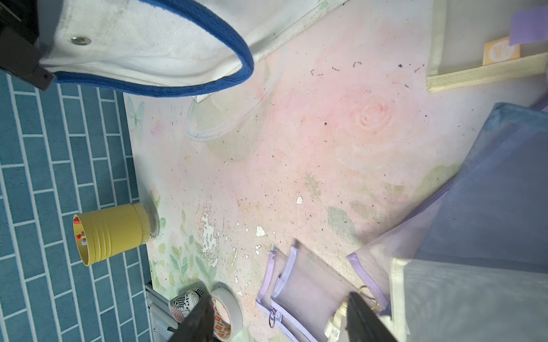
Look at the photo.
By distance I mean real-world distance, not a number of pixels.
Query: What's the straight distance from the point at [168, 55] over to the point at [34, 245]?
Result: About 0.63 meters.
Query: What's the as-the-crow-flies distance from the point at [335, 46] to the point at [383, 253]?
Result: About 0.22 meters.
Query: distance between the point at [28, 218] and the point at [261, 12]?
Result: About 0.69 meters.
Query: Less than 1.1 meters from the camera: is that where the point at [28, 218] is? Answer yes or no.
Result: Yes.
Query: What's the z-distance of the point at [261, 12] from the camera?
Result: About 0.24 meters.
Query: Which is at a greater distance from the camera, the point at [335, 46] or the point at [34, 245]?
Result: The point at [34, 245].
